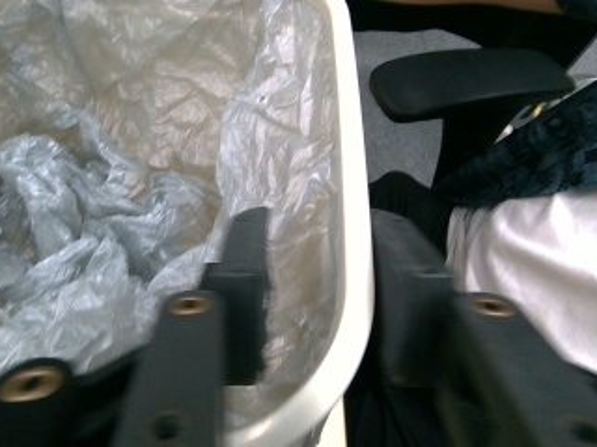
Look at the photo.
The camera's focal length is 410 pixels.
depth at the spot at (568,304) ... 33.9 cm
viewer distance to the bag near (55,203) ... 14.6 cm
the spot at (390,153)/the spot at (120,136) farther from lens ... the spot at (390,153)
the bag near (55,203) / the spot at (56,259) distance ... 2.3 cm
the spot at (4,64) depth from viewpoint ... 16.5 cm
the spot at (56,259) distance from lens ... 13.7 cm
